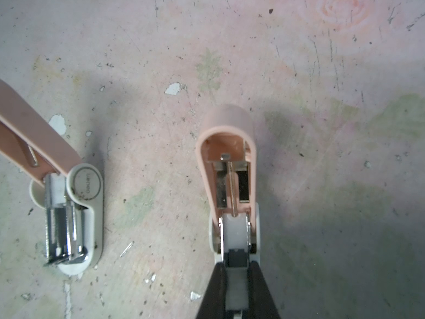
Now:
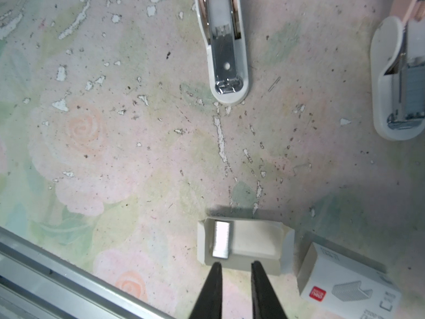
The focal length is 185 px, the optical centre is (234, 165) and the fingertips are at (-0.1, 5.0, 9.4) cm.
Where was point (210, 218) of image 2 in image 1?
out of view
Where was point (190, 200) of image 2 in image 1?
out of view
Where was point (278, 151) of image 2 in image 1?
out of view
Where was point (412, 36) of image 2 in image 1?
[231, 230]
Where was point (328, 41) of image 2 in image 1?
[179, 208]
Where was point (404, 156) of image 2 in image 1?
out of view
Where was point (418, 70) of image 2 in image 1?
[237, 270]
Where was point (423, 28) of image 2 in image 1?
[240, 224]
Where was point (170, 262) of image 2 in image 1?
out of view
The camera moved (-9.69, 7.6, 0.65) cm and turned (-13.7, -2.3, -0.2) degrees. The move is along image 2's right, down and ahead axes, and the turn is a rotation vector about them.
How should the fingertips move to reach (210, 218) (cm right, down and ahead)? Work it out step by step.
Match in image 1: out of view, so can't triangulate
Estimated depth: about 13.8 cm
Right of the camera: about -1.8 cm
Down from the camera: about 3.7 cm
From the fingertips = (right, down, depth) - fingertips = (-1.8, 3.7, 13.8) - (-0.1, 5.0, 9.4) = (-1.7, -1.3, 4.4) cm
Would closing now pinch that exact spot? no
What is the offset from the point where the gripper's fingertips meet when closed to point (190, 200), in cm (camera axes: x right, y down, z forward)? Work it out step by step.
Match in image 1: out of view, so can't triangulate
Estimated depth: about 14.5 cm
Right of the camera: about -3.5 cm
Down from the camera: about 2.5 cm
From the fingertips = (right, down, depth) - fingertips = (-3.5, 2.5, 14.5) - (-0.1, 5.0, 9.4) = (-3.4, -2.5, 5.1) cm
Would closing now pinch that exact spot? no
